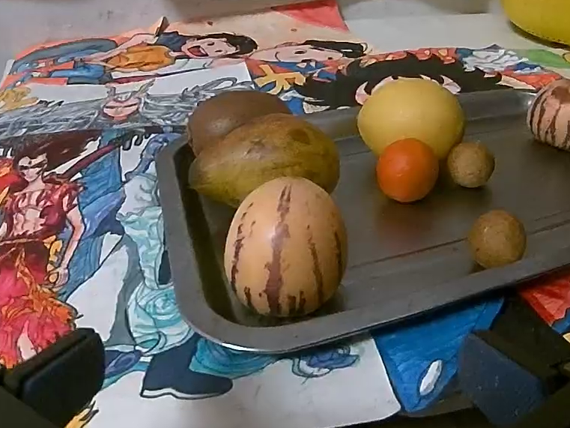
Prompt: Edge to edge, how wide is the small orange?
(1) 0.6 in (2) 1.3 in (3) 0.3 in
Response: 2

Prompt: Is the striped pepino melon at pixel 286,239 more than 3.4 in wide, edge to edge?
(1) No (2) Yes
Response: 1

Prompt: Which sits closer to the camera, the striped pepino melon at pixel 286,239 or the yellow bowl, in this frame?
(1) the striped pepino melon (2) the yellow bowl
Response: 1

